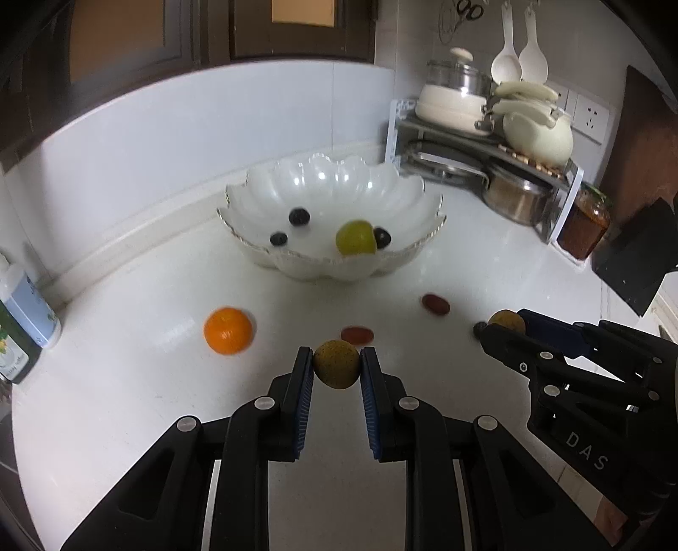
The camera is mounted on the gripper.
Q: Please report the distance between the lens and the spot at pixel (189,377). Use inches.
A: Looks like 8.1 inches.
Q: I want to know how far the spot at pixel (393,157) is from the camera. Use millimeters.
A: The depth is 528 millimeters.
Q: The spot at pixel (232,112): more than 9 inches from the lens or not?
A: Yes.
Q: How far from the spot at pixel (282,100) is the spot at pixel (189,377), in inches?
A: 17.0 inches or so.
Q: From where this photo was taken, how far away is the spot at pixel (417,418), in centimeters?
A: It's 6.8 centimeters away.
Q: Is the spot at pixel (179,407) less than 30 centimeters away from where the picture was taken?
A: Yes.
